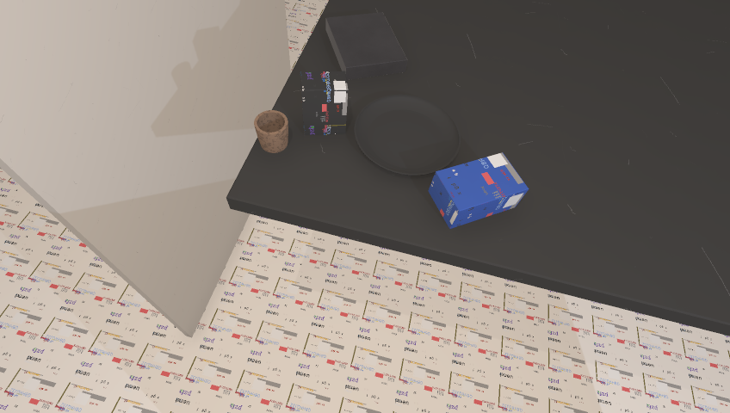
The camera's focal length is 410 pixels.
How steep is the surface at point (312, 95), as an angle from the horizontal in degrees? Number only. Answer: 89
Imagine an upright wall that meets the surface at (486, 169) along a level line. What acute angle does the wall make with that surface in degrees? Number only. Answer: 90
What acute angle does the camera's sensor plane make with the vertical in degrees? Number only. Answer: 57
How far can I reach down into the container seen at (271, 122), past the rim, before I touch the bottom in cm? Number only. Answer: 3.7
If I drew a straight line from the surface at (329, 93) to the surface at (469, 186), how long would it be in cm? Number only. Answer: 20.4
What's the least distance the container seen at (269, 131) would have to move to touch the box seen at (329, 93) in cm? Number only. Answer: 2.1
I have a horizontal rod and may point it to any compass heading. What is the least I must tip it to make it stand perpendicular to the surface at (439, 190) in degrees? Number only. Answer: 0
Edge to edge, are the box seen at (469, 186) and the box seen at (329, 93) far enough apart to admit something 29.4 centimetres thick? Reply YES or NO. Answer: NO
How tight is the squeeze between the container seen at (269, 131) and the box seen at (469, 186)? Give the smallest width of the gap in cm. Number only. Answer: 19.4
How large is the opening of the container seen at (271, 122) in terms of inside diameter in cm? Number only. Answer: 3.4
